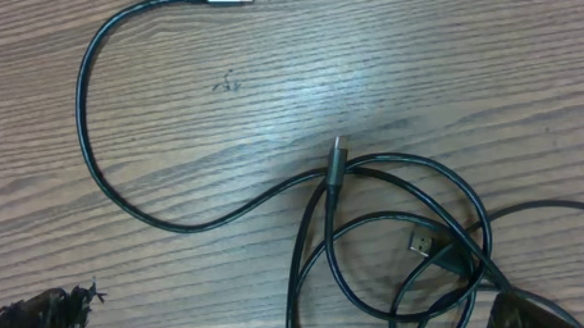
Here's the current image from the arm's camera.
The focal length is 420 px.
- point x=418, y=35 z-depth (meters): 0.259
- measured distance point x=249, y=260 to point x=305, y=76 (meters): 0.128
- point x=227, y=72 camera depth (meters): 0.272
- line length point x=227, y=72 to point x=507, y=17 (meters): 0.178
